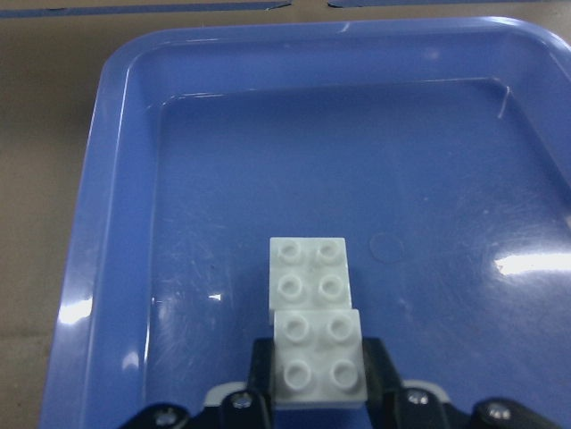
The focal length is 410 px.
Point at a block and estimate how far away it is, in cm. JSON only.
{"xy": [318, 364], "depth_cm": 14.4}
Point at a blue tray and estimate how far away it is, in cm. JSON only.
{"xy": [409, 138], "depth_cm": 23.6}
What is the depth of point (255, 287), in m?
0.18
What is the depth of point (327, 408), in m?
0.16
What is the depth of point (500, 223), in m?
0.21
